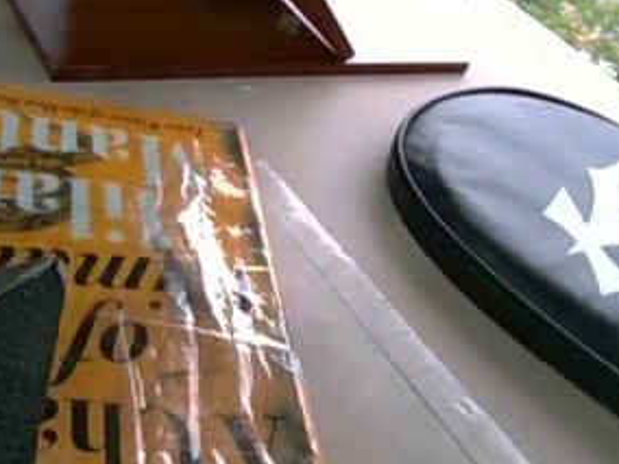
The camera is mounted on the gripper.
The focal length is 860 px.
point 107,66 observed depth - 414 mm
point 330,306 distance from viewpoint - 345 mm
distance from point 463,397 to point 330,306 - 62 mm
estimated depth of point 493,449 - 314 mm
point 413,458 depth - 298 mm
